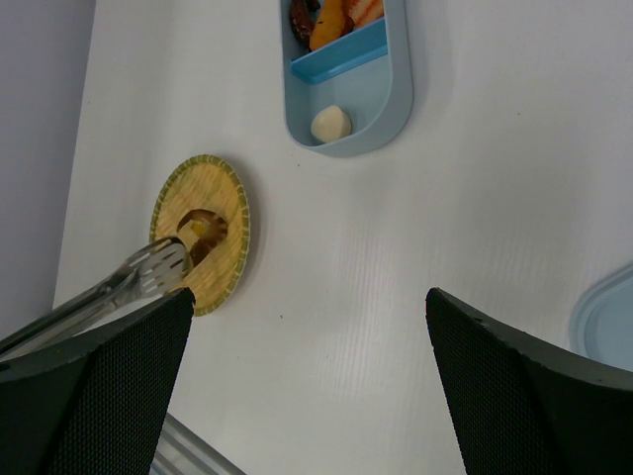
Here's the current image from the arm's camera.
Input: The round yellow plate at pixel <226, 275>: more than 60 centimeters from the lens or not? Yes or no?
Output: No
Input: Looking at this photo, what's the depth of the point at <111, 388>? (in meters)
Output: Approx. 0.089 meters
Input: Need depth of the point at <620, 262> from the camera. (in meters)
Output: Approx. 0.218 meters
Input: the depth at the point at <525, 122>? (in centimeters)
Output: Approx. 25.3 centimeters
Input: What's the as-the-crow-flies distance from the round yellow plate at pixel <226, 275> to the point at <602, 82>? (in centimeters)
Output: Approx. 34.0 centimeters
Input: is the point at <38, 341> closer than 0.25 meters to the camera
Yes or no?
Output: No
